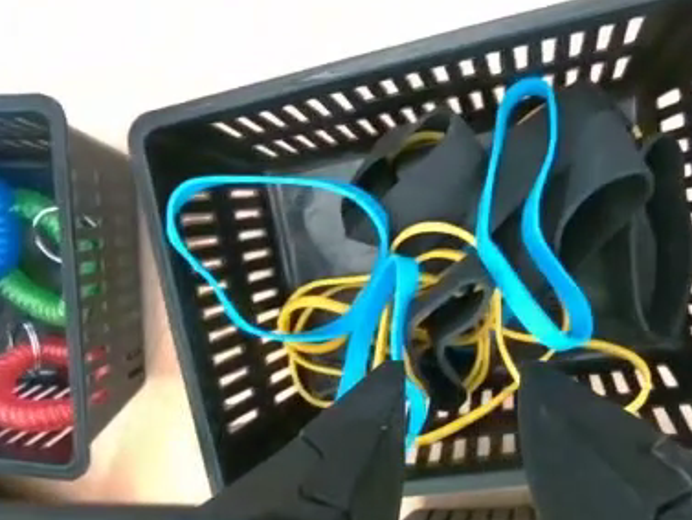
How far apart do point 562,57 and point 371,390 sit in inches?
4.27

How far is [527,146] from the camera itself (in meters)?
0.158

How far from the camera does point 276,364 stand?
0.202m

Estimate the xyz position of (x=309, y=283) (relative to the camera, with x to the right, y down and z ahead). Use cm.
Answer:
(-1.2, 0.8, 19.8)

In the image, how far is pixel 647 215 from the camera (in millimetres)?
166

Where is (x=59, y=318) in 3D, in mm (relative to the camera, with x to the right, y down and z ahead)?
(-107, 22, 233)

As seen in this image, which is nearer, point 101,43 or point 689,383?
point 689,383

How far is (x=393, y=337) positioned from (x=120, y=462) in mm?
143

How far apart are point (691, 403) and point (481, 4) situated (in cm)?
13.5

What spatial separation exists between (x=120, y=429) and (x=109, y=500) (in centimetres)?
3.2

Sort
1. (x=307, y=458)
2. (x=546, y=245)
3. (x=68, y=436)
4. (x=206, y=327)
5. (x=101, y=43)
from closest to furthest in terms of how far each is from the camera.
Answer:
(x=307, y=458)
(x=546, y=245)
(x=206, y=327)
(x=68, y=436)
(x=101, y=43)

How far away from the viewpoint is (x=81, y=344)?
18.2 cm

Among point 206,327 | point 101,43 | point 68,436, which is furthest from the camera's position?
point 101,43

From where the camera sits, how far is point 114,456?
24.4cm

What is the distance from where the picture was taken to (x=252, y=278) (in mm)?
200

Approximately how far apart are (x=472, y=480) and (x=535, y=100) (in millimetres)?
106

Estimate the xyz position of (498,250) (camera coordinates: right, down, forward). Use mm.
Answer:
(41, -2, 157)

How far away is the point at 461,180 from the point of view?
16.3 centimetres

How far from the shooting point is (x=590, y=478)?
0.232 feet

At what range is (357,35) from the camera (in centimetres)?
20.1

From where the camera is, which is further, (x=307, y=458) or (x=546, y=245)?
(x=546, y=245)

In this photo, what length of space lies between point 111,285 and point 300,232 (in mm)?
65

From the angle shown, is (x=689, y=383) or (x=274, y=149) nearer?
(x=689, y=383)
